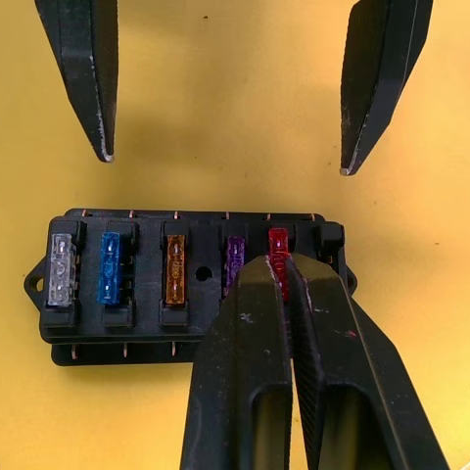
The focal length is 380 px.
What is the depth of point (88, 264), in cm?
11.3
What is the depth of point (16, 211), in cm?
13.1
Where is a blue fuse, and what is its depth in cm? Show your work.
Location: (109, 294)
Edges: (108, 304), (112, 232)
Size in pixels = √((112 - 108)² + (304 - 232)²) = 72 px
True size ≈ 2.1 cm
Distance = focal length × true size / size in pixels = 380 × 2.1 / 72 = 11.1 cm
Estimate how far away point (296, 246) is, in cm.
12.5
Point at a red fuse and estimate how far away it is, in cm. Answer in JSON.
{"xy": [278, 235], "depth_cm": 11.9}
